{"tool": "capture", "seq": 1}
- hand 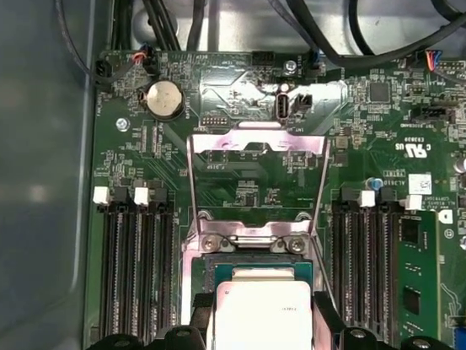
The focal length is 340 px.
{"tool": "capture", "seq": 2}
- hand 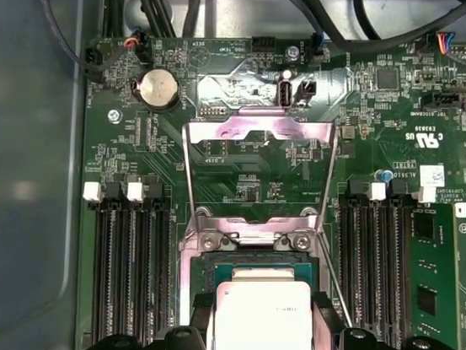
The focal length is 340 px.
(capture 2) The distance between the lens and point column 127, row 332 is 7 in.
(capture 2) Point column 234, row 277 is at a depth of 6 in.
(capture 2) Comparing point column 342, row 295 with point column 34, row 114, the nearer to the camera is point column 34, row 114.
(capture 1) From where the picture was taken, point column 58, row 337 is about 6 in away.
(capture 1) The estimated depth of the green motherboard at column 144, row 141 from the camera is 7 in.
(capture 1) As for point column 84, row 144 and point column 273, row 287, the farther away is point column 84, row 144.
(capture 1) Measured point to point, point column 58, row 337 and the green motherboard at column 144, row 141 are 4 in apart.
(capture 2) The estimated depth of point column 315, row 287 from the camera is 6 in.
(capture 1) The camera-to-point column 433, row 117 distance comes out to 7 in.
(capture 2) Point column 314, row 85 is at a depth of 7 in.
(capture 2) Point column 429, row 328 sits 6 in from the camera.
